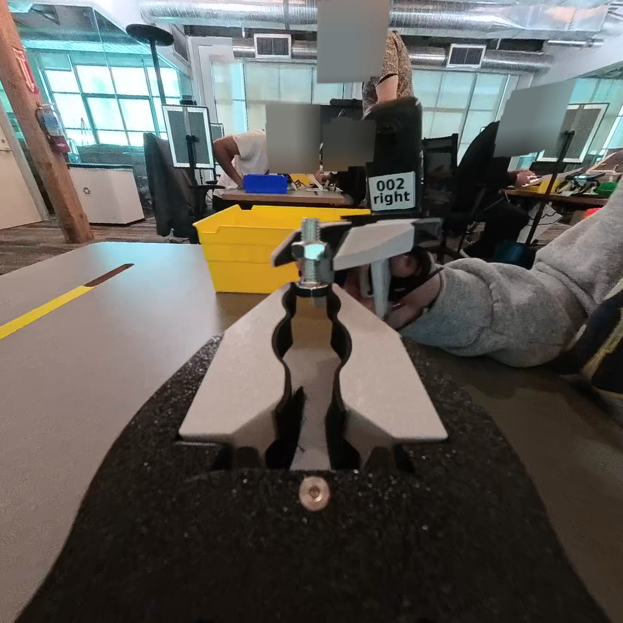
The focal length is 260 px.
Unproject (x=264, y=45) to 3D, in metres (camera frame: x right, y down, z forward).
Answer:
(-0.861, -4.845, 4.768)

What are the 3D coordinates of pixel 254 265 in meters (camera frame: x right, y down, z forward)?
(-0.082, -0.066, 0.377)

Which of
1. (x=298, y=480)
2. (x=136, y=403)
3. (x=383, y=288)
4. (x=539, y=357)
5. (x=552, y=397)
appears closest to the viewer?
(x=298, y=480)

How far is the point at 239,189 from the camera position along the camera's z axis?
183.5 cm

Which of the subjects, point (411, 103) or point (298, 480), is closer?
point (298, 480)

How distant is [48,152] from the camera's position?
8.263 feet

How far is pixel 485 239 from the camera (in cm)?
245.7

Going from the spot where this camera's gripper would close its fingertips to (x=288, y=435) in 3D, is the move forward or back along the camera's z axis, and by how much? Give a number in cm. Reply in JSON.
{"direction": "forward", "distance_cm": 4.1}

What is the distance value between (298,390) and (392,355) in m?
0.161

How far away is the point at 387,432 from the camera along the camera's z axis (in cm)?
6.4

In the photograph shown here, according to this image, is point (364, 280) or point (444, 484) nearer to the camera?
point (444, 484)

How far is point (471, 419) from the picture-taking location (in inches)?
2.64

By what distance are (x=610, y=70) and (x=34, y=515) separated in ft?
24.155

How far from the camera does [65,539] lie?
13.6 cm

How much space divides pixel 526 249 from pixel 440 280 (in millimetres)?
2606

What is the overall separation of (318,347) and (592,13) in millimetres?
6491

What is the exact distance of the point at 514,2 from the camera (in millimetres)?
3391

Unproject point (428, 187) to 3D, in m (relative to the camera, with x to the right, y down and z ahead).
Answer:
(1.010, -1.077, 2.263)

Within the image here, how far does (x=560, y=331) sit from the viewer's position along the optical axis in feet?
0.834

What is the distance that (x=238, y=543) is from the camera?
0.043 metres

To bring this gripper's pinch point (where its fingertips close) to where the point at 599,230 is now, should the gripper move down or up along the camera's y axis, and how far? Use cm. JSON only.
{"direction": "up", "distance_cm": 6.3}

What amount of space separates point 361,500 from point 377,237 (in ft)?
0.368

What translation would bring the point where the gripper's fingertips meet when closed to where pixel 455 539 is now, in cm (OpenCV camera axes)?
(2.4, 5.3, -10.8)

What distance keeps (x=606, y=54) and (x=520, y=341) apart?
22.492ft

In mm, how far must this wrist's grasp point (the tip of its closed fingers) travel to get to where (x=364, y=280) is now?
69

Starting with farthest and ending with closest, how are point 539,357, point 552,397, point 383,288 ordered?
point 539,357 > point 552,397 > point 383,288

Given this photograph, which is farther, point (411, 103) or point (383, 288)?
point (411, 103)
